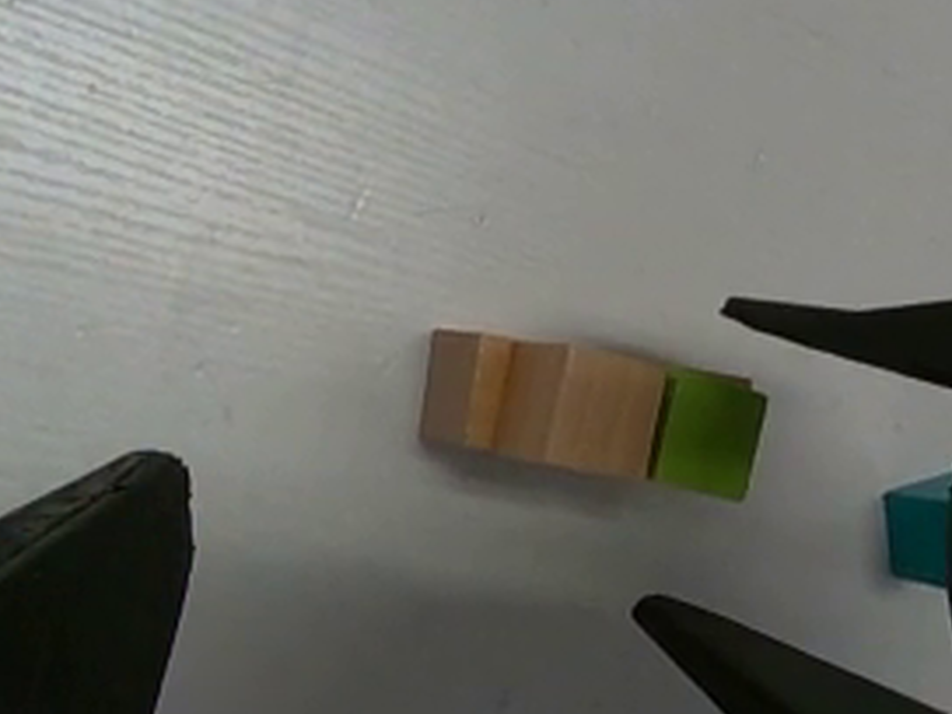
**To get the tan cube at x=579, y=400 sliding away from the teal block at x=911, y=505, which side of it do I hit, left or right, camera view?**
Right

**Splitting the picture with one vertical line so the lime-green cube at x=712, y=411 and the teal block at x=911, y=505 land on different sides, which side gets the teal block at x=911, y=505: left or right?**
Right

